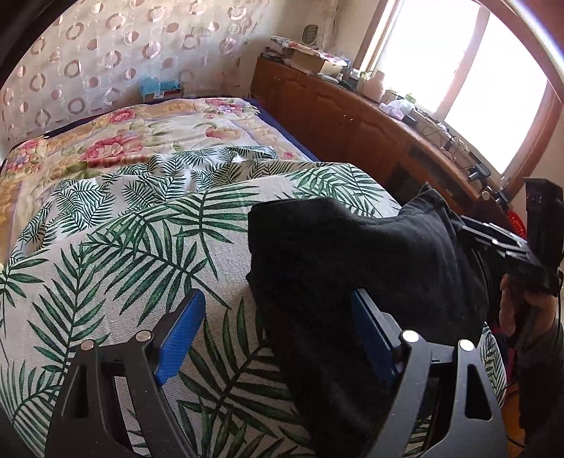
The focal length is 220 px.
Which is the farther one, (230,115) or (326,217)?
(230,115)

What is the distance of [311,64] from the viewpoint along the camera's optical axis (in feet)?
3.77

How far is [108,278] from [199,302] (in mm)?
71

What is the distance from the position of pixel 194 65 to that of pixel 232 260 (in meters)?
1.81

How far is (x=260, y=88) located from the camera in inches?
61.16

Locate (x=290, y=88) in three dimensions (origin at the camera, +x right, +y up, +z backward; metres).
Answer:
(0.098, 1.098, -1.334)

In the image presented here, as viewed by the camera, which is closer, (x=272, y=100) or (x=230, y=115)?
(x=230, y=115)

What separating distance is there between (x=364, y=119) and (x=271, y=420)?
51.89 inches

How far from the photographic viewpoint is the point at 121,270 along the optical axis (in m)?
0.12

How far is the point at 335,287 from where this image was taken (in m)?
0.11

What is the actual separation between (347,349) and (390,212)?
195 millimetres

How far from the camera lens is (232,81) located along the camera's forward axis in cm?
149.1

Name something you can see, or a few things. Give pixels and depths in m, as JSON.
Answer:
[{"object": "black garment", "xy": [353, 268], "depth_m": 0.117}, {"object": "palm-leaf sheet", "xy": [148, 226], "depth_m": 0.142}]

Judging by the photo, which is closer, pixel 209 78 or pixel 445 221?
pixel 445 221

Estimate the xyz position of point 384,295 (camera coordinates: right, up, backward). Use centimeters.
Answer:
(6.3, -3.4, -11.2)

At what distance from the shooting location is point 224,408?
0.284 feet

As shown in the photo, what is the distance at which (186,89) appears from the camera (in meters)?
1.32

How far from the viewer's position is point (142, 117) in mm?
735
